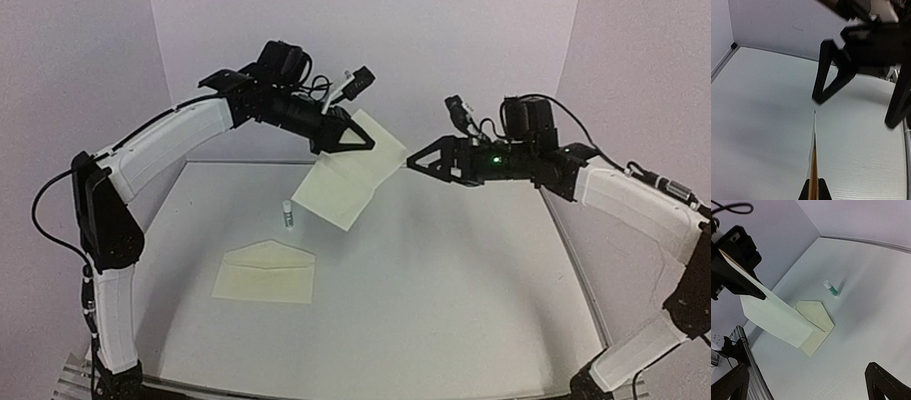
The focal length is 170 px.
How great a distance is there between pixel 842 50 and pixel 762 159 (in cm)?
33.8

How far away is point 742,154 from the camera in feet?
1.326

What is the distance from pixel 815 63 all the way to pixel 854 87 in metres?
0.185

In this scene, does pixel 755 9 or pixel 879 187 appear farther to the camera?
pixel 755 9

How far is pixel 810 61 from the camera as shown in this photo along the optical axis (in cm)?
66.4

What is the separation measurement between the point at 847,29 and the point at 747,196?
16.07 inches

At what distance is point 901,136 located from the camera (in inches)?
19.47

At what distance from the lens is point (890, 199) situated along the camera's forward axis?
14.36 inches

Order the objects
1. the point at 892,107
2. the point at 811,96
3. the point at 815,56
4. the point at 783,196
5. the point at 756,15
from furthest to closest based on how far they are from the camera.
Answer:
the point at 815,56, the point at 756,15, the point at 811,96, the point at 783,196, the point at 892,107

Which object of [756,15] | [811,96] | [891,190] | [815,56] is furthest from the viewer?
[815,56]

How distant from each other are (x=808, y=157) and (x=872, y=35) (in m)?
0.349

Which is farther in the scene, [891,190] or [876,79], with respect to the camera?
[876,79]

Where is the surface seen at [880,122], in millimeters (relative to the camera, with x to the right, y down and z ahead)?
(232, 75, 521)

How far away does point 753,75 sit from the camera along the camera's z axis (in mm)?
579

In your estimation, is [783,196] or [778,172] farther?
[778,172]

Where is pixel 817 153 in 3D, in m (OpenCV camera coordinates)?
(0.018, 0.145, 0.434)

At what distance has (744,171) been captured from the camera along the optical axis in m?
0.377

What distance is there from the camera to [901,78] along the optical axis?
13.3cm

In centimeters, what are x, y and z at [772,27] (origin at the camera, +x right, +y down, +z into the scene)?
(-15.9, -29.4, 62.9)

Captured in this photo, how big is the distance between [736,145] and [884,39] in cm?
42.7

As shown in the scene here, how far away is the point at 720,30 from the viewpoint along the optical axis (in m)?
0.569

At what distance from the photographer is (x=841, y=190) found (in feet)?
1.231

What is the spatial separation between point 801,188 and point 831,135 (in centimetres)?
17.5
